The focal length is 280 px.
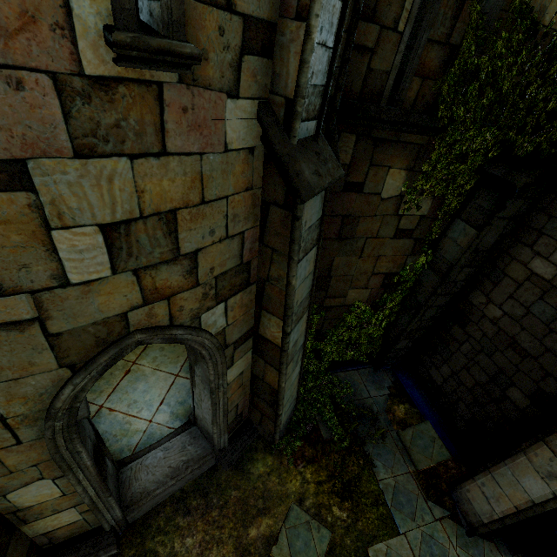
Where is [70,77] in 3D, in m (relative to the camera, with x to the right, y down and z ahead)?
(-1.15, -1.11, 1.54)

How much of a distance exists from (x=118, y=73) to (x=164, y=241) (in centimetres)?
117

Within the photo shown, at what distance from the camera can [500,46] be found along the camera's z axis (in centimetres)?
386

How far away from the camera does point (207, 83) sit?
2.05 m

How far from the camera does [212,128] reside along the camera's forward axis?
227 centimetres

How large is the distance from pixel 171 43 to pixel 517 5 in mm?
4713

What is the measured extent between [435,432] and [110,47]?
784 centimetres

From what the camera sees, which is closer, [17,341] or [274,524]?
[17,341]

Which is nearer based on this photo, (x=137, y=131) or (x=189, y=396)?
(x=137, y=131)

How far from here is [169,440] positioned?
18.3 feet

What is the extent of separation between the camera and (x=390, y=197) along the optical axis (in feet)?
17.0

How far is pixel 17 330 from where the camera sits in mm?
2094

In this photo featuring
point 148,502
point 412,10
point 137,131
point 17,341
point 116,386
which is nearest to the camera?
point 137,131

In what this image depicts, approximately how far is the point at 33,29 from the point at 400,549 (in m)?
7.57

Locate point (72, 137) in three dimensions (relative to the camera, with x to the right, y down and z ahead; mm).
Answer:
(-1244, -849, 1683)

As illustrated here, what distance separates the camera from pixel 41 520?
361 cm

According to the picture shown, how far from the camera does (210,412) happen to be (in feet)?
15.2

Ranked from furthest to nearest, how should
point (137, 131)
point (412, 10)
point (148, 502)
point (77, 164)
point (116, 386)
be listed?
1. point (116, 386)
2. point (148, 502)
3. point (412, 10)
4. point (137, 131)
5. point (77, 164)

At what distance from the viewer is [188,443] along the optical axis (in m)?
5.39

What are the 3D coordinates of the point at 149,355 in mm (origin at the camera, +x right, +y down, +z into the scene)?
(-3252, 1938, 7008)

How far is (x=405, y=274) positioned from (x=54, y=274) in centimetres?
622

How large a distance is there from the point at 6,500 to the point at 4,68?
4.29m

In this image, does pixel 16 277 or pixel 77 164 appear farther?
pixel 16 277
